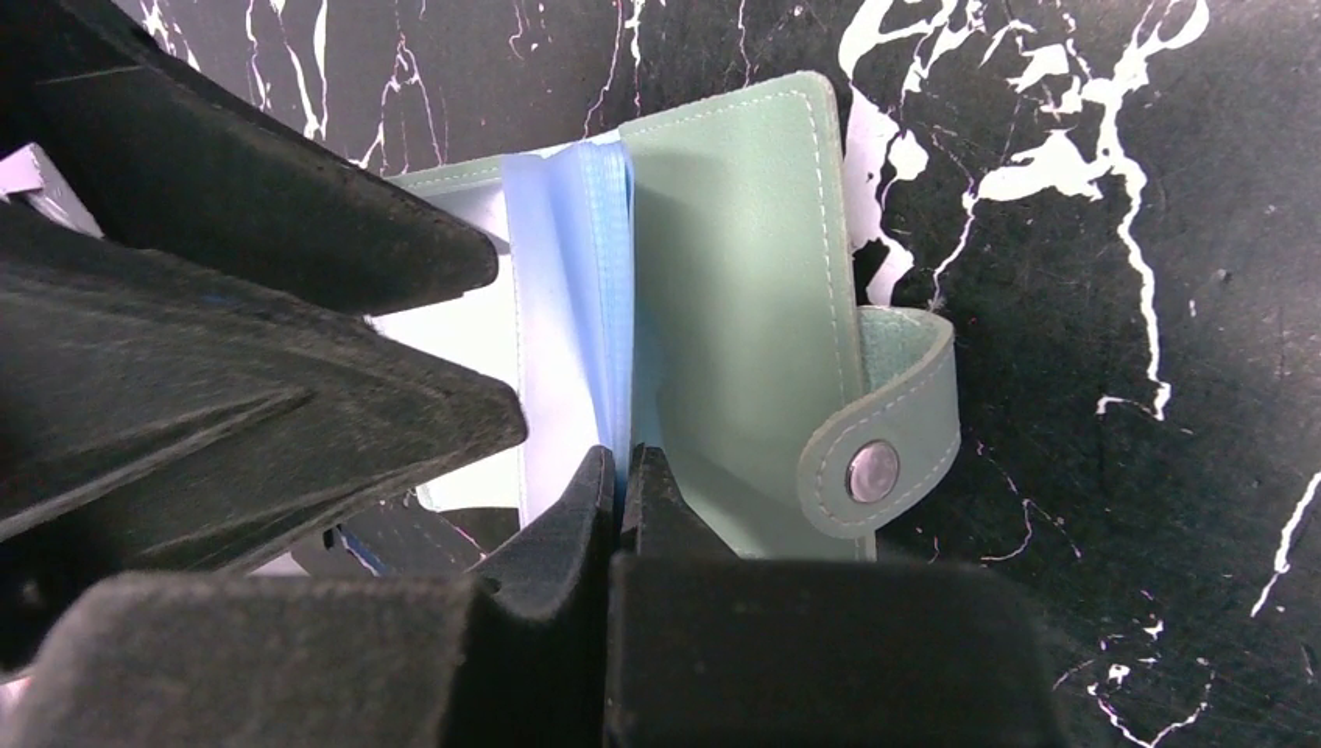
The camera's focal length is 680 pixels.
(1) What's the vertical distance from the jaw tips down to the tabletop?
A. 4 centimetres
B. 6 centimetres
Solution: A
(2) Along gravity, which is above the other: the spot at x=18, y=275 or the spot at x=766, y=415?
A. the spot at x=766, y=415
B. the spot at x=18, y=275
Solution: B
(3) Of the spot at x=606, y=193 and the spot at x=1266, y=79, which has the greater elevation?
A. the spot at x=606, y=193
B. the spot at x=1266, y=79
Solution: A
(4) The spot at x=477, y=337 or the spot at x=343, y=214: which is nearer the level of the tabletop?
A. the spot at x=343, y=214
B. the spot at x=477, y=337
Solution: B
